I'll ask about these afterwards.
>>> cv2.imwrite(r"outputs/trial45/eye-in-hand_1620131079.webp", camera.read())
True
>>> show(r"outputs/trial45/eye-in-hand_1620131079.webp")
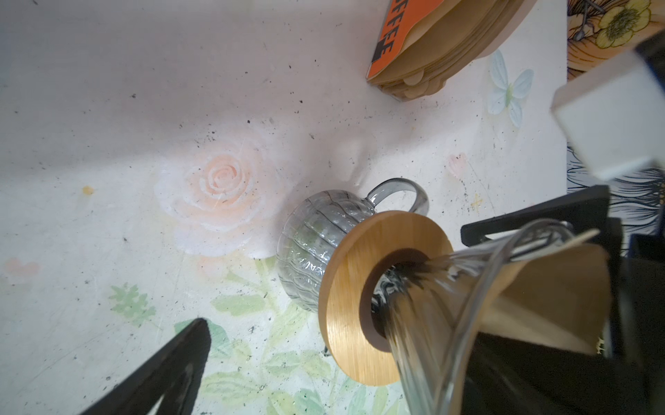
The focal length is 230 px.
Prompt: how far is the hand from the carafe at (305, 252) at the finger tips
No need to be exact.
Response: Around 3 in to the carafe at (305, 252).

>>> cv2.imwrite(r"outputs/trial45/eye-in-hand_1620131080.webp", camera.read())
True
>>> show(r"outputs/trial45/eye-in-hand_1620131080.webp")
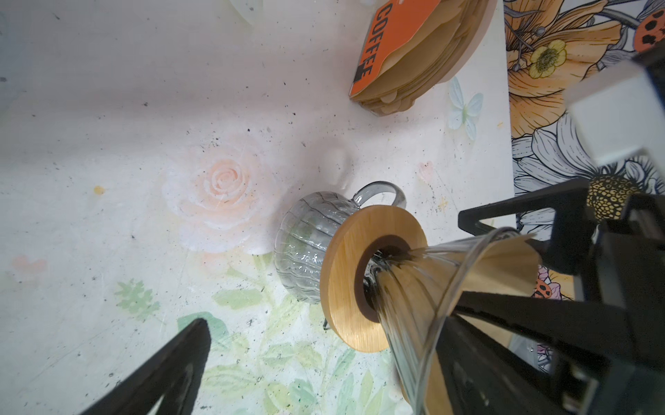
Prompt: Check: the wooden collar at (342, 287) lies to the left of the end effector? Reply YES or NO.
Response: NO

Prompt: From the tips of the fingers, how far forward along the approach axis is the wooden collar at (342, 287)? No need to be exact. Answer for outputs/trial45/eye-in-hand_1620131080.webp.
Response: 2 in along the approach axis.

